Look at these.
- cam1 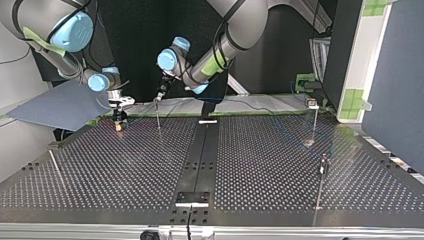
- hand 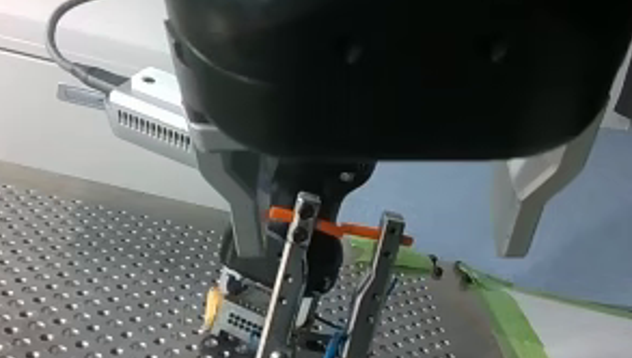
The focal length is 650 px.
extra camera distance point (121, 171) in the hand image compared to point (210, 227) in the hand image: 52 cm
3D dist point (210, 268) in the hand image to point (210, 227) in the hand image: 9 cm
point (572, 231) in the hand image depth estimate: 80 cm
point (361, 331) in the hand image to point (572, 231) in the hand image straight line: 69 cm
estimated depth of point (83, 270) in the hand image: 47 cm
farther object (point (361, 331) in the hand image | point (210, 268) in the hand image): point (210, 268) in the hand image
